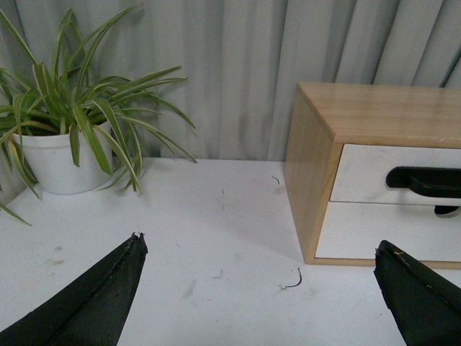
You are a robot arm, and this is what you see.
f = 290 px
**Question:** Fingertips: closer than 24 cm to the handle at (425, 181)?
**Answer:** no

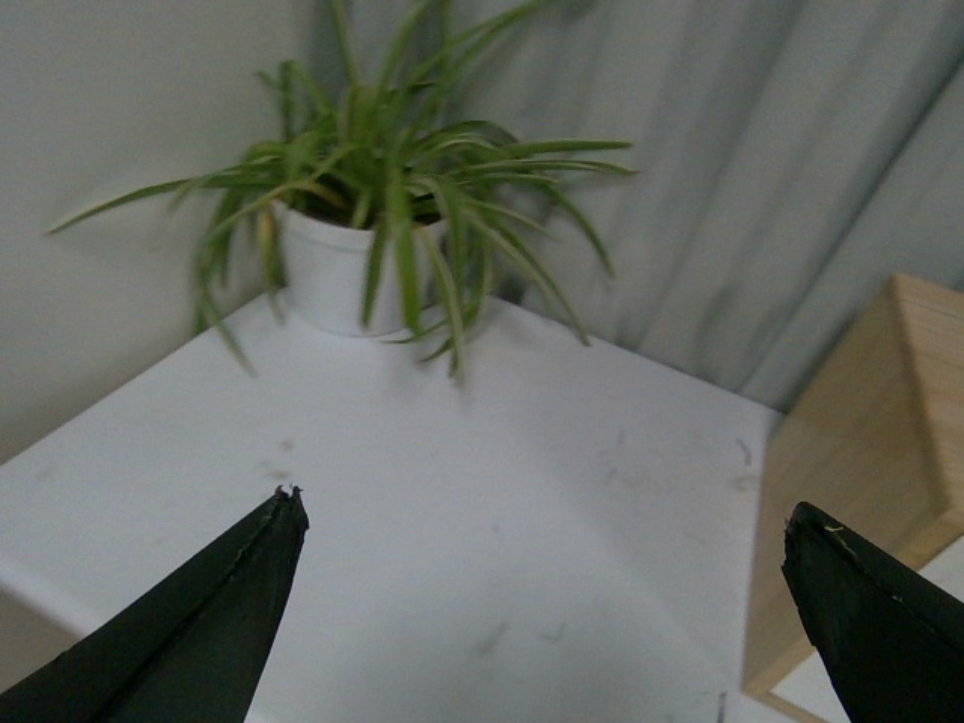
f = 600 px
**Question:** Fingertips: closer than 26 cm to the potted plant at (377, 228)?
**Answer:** no

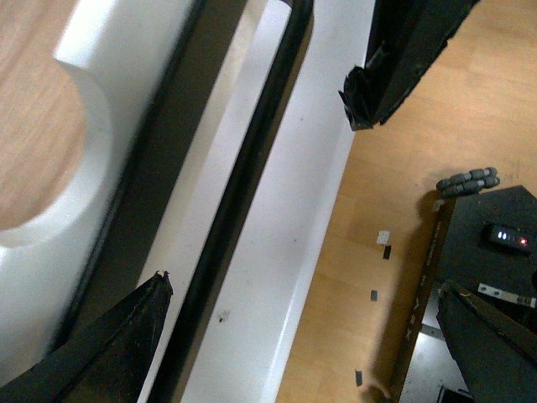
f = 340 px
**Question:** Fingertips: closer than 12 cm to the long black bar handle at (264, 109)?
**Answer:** yes

